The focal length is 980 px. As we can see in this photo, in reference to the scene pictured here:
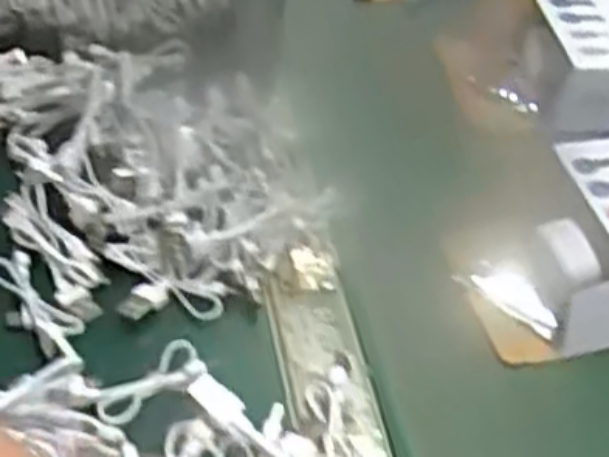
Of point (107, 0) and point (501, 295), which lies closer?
point (501, 295)

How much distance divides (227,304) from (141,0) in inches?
9.07

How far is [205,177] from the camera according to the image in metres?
0.514

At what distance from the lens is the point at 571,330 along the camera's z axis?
0.499 m

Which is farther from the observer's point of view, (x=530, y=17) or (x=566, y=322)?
(x=530, y=17)

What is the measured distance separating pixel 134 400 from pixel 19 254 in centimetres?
11.2

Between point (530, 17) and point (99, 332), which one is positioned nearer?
point (99, 332)

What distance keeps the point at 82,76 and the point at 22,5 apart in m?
0.092

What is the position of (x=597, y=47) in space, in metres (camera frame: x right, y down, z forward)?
(0.187, -0.116, 0.618)

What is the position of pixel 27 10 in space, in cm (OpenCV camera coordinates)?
(-17.3, -13.6, 61.7)

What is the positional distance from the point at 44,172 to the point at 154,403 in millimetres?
152

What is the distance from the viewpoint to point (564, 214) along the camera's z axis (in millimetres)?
525

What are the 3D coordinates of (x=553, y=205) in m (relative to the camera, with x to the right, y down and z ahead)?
(0.137, -0.013, 0.534)

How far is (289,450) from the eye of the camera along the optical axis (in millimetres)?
422

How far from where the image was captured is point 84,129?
0.551 meters

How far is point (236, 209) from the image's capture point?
1.647 feet

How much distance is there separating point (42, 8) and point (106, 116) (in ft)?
0.359

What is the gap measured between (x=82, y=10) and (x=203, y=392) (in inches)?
12.23

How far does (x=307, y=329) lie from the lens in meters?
0.503

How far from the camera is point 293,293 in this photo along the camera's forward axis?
51.6 centimetres

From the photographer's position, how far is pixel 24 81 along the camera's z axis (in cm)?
57.2
